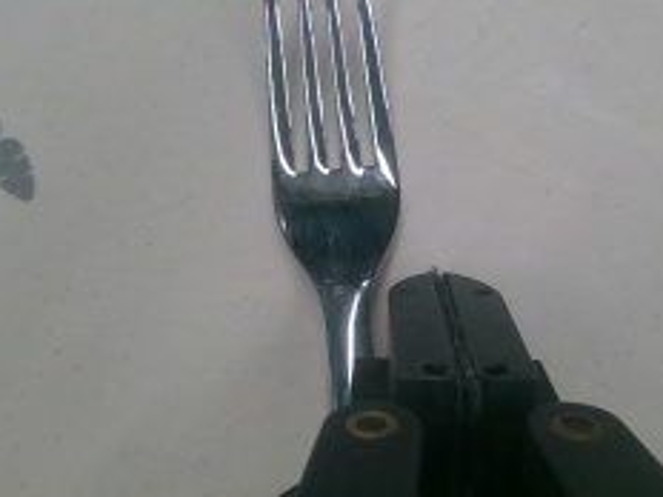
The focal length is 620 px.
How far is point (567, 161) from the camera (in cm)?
12.4
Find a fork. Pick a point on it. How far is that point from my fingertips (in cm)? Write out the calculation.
Where the fingertips would meet: pixel (431, 327), depth: about 11.2 cm
Fork: pixel (335, 195), depth: about 12.1 cm
Forward = object depth - fingertip depth = 12.1 - 11.2 = 0.9 cm
Right of the fingertips: about -1.8 cm
Down from the fingertips: about -2.5 cm
Straight-line distance = sqrt(forward^2 + right^2 + down^2) = sqrt(0.9^2 + (-1.8)^2 + (-2.5)^2) = 3.2 cm
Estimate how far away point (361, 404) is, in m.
0.075
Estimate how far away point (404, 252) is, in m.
0.119
